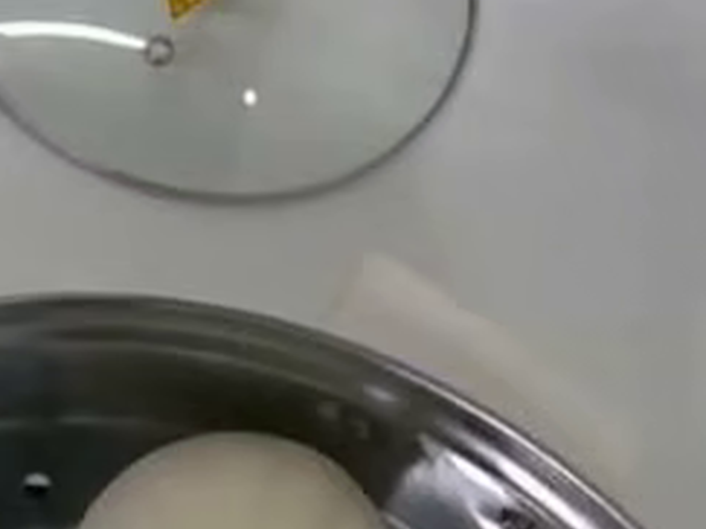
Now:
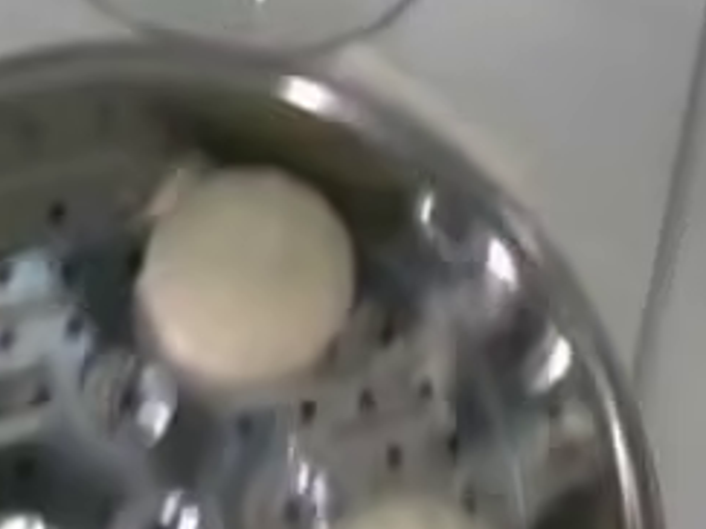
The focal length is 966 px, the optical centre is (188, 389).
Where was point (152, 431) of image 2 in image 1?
out of view
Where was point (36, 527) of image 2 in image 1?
out of view
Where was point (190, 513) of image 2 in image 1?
out of view
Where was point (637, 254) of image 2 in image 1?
out of view
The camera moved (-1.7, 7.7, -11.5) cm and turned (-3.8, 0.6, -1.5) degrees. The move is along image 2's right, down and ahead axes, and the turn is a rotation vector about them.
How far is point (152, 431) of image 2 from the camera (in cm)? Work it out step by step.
In image 1: out of view, so can't triangulate
Estimated depth ≈ 34.7 cm
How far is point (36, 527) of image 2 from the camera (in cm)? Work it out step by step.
In image 1: out of view, so can't triangulate
Estimated depth ≈ 33.4 cm
